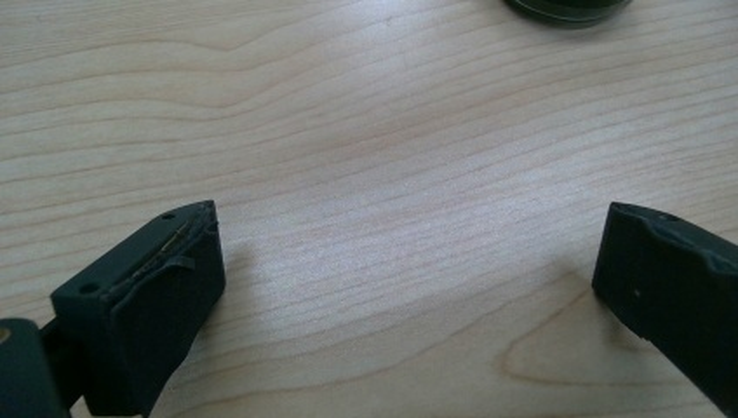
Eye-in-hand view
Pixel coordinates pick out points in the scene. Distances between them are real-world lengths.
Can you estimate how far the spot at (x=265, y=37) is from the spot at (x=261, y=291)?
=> Close to 8.9 centimetres.
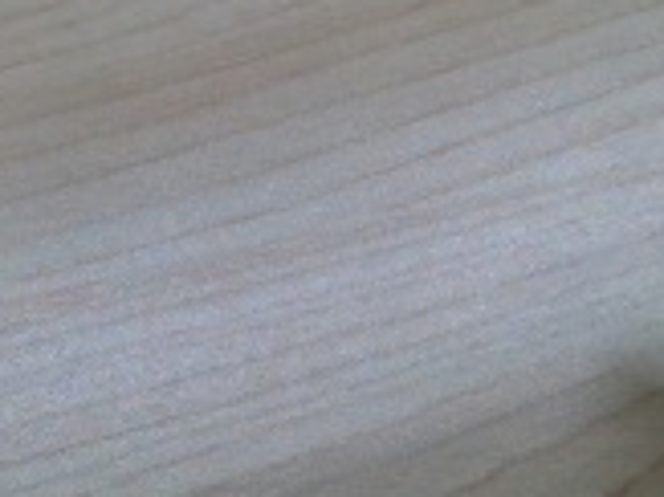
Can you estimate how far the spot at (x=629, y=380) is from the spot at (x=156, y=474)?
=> Close to 5.3 centimetres.
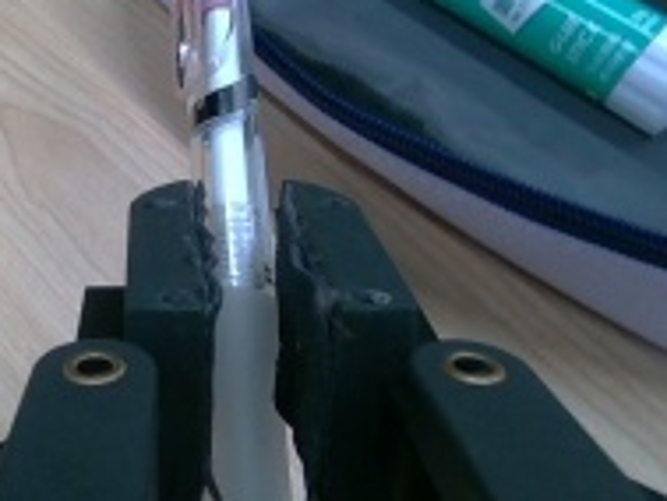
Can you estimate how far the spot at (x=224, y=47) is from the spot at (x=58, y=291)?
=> Close to 8.9 centimetres.
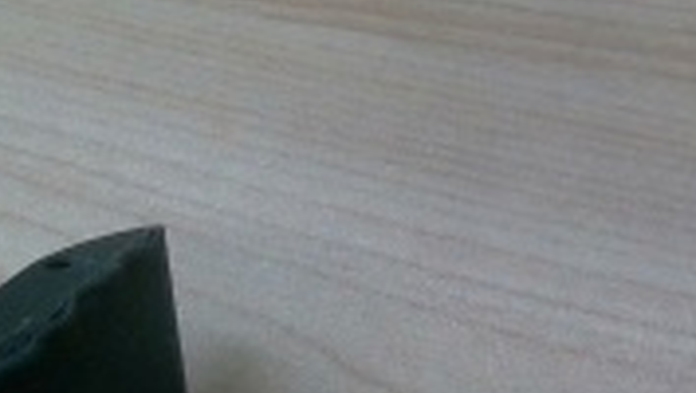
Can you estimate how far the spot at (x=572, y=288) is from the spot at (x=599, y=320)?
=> Close to 0.5 centimetres.
